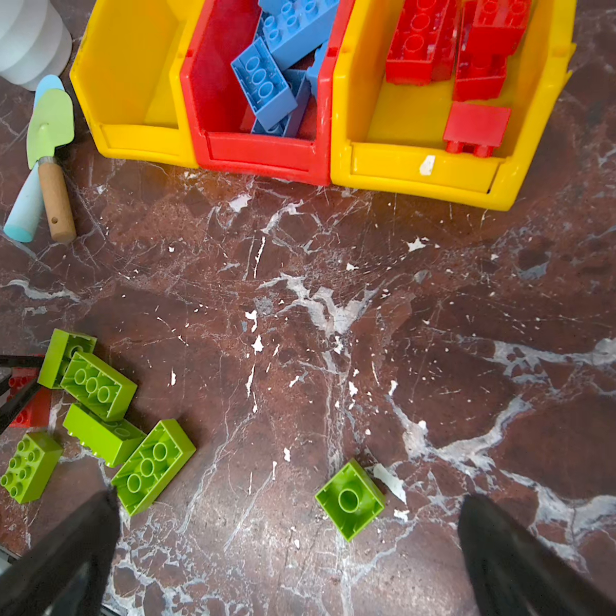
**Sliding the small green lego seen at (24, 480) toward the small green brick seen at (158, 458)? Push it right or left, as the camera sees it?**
right

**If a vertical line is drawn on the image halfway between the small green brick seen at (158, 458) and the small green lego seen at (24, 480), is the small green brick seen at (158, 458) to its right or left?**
right

